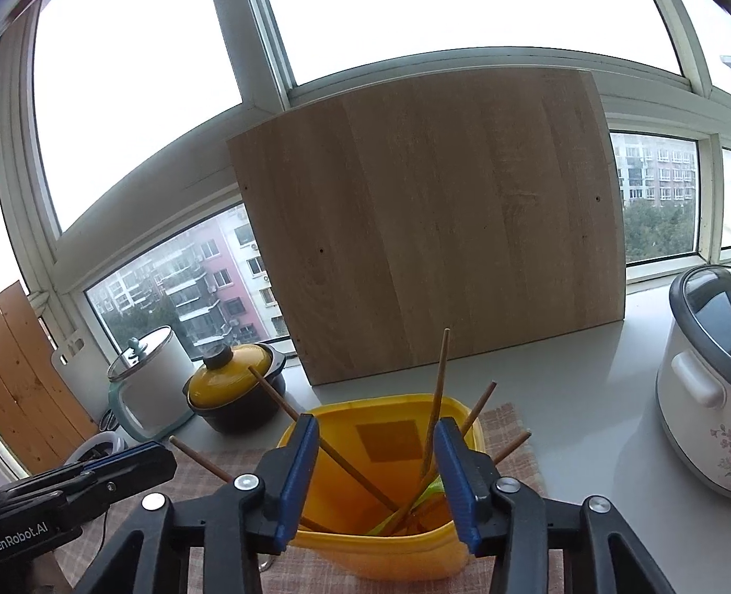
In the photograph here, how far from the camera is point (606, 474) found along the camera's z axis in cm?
21.9

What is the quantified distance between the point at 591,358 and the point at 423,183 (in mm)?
340

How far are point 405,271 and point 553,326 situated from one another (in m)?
0.249

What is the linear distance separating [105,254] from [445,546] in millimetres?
743

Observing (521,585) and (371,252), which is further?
(371,252)

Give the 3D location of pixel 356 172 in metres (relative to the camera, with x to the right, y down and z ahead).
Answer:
(-0.013, -0.165, 0.402)

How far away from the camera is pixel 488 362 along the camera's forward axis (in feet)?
1.450

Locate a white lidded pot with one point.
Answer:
[151, 382]

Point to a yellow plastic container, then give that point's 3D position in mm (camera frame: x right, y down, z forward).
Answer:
[402,555], at (20, 145, 138)

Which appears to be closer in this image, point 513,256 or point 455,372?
point 513,256

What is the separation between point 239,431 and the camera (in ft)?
1.446

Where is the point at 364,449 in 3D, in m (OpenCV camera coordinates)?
(-0.001, 0.131, 0.254)

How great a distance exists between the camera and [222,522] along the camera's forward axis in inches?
2.22

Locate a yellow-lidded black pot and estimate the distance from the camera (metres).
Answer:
(234, 382), 0.422 metres

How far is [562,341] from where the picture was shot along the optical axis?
0.427m

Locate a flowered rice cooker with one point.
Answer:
(726, 393)

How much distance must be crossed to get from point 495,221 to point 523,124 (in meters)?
0.149

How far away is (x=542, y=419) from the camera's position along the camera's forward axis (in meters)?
0.318

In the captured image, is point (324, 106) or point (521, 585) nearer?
point (521, 585)

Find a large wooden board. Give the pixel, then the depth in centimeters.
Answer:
(433, 225), 41.4 centimeters

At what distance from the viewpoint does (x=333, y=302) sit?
0.463 m

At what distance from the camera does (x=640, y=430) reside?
24.1cm

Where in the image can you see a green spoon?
(436,489)
